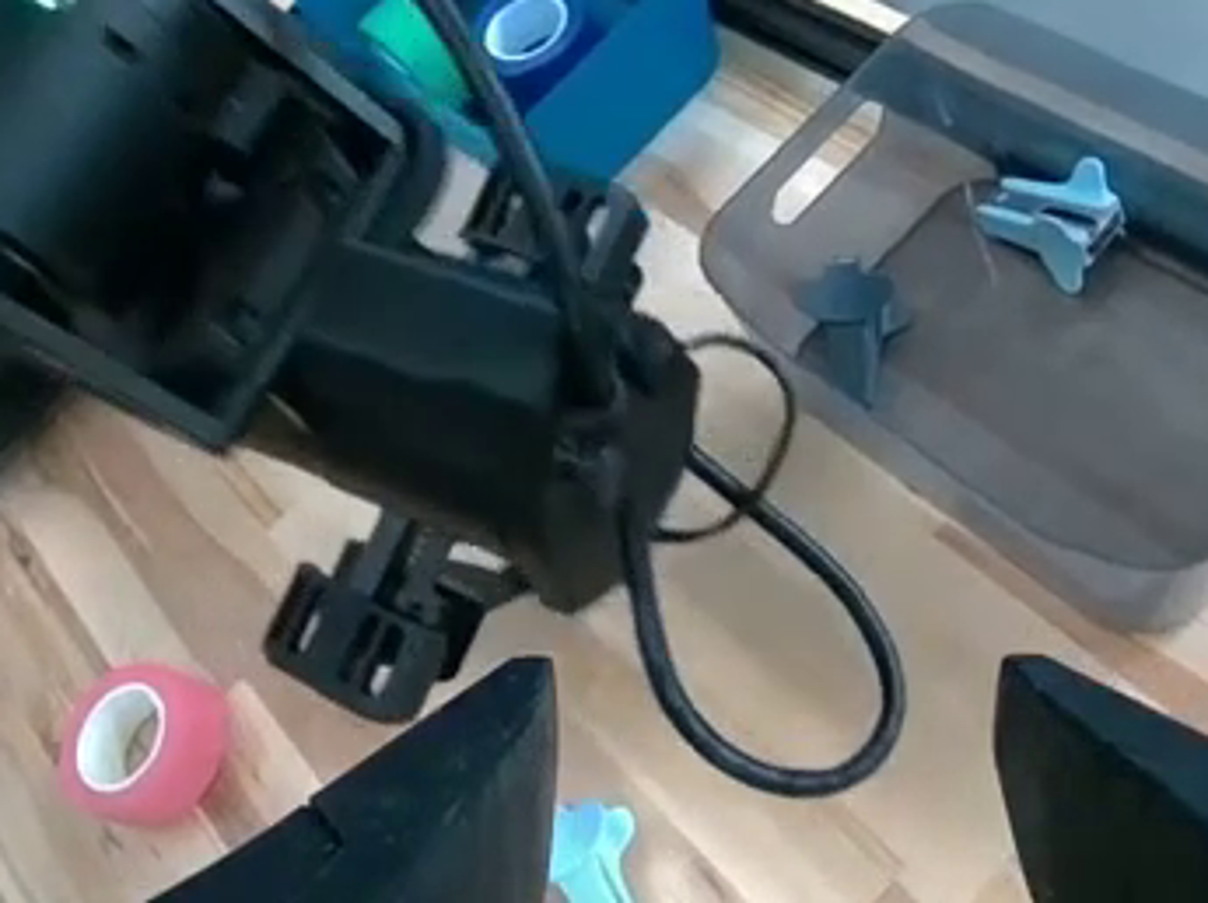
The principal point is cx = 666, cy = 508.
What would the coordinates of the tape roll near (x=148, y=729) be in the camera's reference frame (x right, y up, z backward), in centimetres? (-22.3, -9.1, -46.9)
